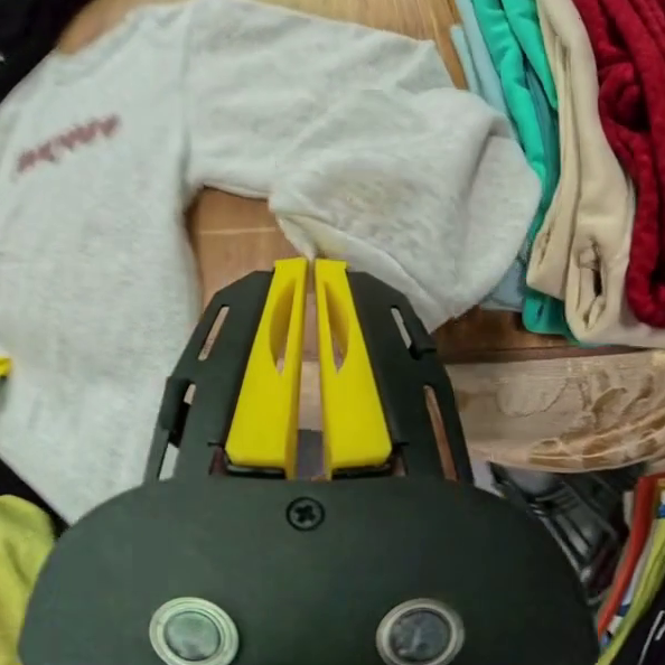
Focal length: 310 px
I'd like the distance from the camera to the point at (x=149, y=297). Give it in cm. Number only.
29.7
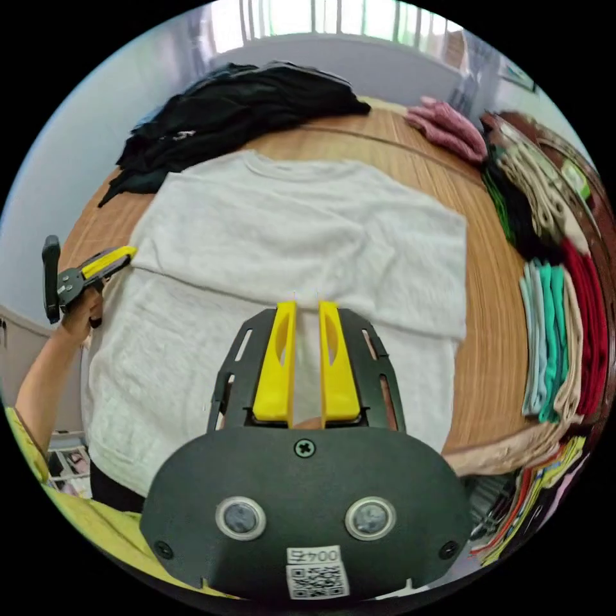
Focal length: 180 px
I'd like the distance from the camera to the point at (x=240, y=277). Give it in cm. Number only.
22.4
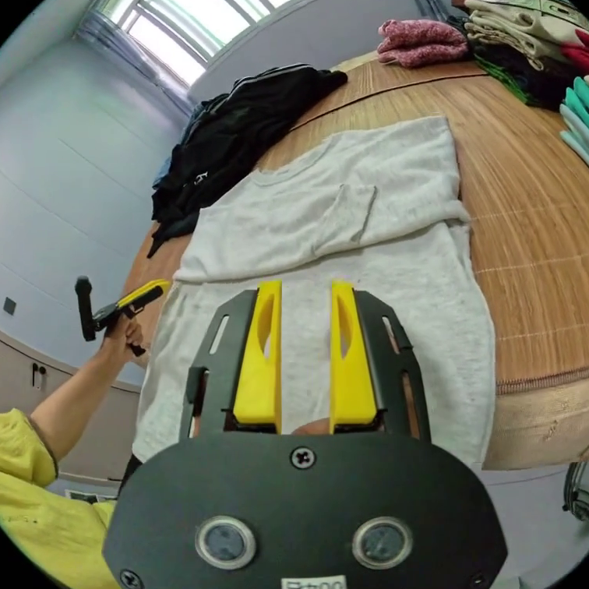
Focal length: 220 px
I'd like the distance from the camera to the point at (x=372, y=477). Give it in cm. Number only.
3.9
